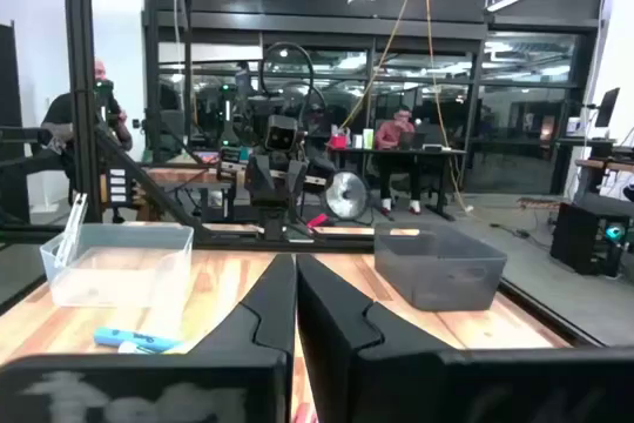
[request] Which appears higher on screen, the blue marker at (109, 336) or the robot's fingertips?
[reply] the robot's fingertips
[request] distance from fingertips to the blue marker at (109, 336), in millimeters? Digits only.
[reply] 395
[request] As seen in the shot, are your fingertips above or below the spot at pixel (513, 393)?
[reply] above
